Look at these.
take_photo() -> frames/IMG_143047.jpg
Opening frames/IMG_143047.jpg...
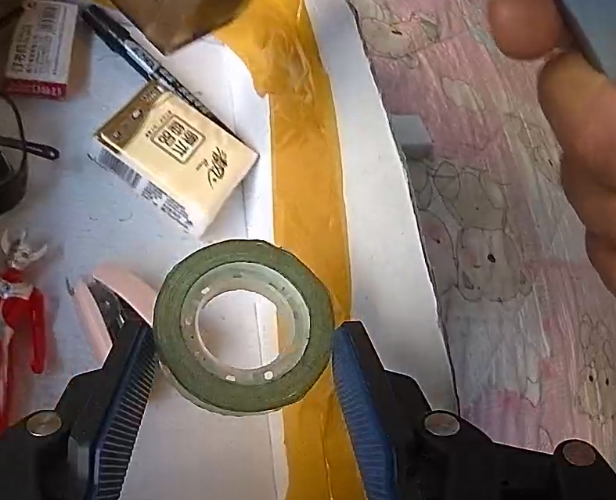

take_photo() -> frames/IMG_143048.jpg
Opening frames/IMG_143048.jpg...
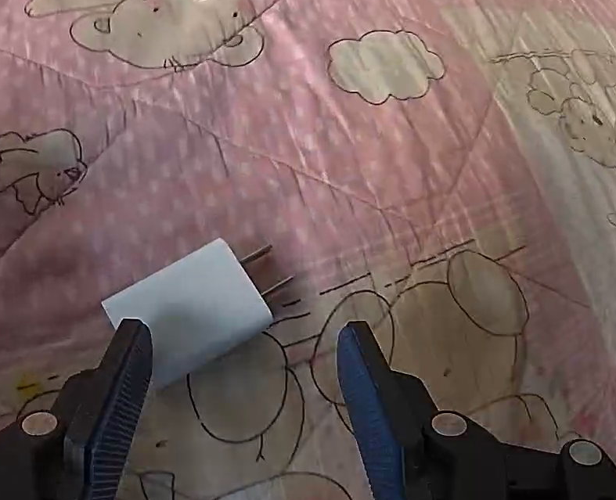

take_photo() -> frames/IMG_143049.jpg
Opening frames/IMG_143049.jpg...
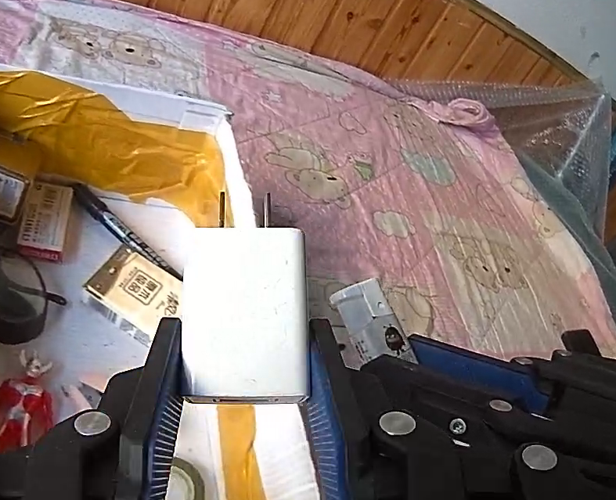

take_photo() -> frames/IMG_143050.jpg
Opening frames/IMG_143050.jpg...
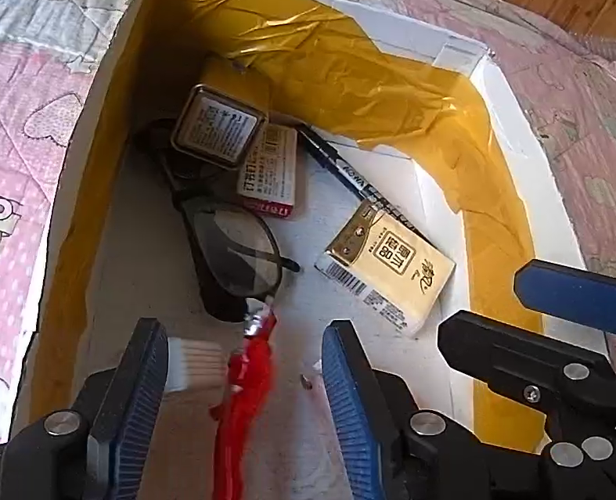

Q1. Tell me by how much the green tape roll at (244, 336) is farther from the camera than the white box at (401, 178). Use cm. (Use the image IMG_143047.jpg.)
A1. 8.4 cm

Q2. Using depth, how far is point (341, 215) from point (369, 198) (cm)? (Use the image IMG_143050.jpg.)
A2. 2.3 cm

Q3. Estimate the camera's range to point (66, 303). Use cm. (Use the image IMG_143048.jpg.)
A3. 14.0 cm

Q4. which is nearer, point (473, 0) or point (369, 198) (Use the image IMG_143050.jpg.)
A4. point (369, 198)

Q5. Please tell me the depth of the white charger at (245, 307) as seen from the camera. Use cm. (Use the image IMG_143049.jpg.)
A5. 10.9 cm

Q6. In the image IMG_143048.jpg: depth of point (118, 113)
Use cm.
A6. 16.8 cm

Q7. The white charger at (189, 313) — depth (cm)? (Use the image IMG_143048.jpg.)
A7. 13.4 cm

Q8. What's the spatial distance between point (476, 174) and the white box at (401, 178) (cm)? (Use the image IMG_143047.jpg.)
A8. 28.9 cm

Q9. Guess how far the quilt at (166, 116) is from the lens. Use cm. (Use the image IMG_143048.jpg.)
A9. 17.4 cm

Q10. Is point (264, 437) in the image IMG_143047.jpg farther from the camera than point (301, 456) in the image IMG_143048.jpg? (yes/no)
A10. yes

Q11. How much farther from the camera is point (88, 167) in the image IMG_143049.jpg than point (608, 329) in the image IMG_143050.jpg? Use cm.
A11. 22.1 cm

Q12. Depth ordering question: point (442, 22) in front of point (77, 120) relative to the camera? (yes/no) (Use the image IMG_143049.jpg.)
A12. no

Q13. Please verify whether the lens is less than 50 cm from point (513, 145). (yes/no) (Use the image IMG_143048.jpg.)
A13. yes

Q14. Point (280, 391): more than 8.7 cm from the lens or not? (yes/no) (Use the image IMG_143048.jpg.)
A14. yes

